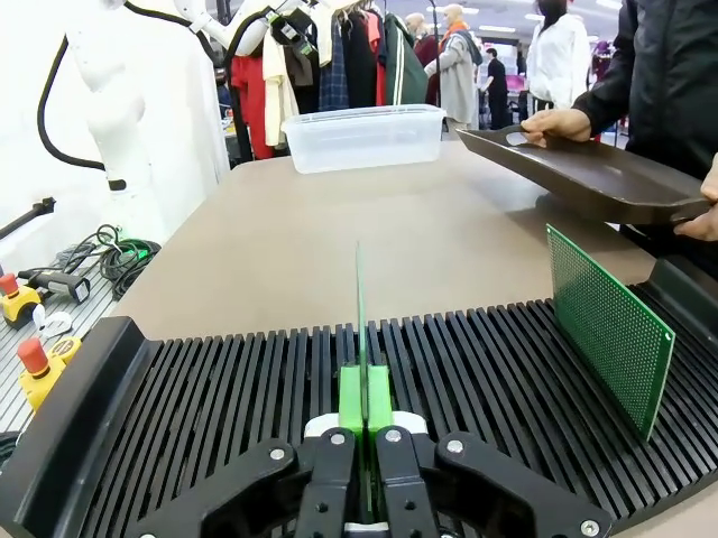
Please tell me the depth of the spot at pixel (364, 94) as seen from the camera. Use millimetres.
1790 millimetres or so.

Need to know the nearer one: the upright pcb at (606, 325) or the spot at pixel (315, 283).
The closer one is the upright pcb at (606, 325).

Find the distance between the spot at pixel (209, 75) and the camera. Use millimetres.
Close to 1887 millimetres.

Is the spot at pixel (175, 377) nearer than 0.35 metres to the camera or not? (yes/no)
yes

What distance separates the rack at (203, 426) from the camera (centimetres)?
It's about 20.2 centimetres away.

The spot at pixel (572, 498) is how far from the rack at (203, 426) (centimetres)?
That's roughly 18.8 centimetres.

